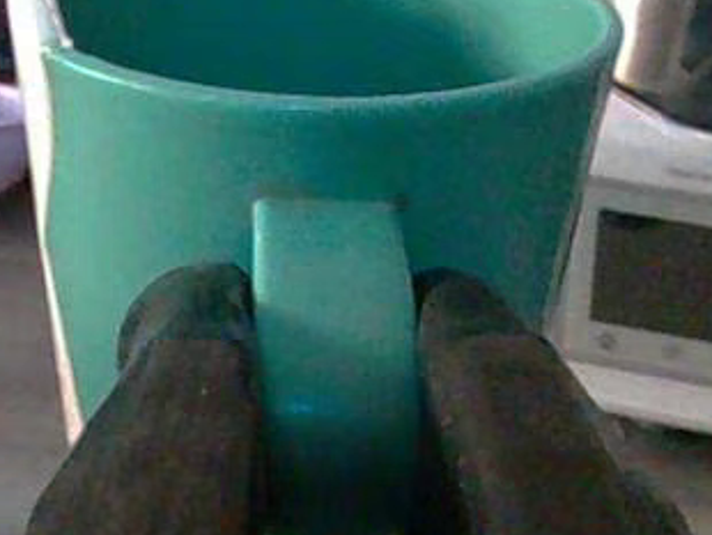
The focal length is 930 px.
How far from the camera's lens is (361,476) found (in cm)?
7.8

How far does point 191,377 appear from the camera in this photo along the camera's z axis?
7.0 centimetres

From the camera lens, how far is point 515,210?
113 millimetres

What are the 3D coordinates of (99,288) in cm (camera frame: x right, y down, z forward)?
(-3.3, 0.3, 11.8)

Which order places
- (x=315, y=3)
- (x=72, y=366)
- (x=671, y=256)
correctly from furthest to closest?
(x=671, y=256)
(x=315, y=3)
(x=72, y=366)

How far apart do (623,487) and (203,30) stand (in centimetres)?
12.8

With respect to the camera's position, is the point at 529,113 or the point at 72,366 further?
the point at 72,366

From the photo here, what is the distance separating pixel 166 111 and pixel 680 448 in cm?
35.4

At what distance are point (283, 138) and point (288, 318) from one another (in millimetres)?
21

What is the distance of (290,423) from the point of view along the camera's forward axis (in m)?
0.08

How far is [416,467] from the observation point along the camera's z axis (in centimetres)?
7.8

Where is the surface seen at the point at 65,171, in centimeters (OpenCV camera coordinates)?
(-3.6, -1.2, 11.3)

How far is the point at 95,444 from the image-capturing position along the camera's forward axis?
6.5 centimetres

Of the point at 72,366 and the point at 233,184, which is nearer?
the point at 233,184

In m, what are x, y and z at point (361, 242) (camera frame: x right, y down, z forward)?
(0.000, -0.002, 0.090)

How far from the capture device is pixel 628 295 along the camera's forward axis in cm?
40.0

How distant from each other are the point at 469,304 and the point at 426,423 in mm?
14

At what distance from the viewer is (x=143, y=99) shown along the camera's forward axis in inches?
3.81

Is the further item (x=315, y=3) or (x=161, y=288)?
(x=315, y=3)

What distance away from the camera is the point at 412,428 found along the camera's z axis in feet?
0.26

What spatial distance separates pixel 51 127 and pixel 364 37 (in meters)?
0.08

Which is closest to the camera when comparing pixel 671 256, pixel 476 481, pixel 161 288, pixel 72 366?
pixel 476 481
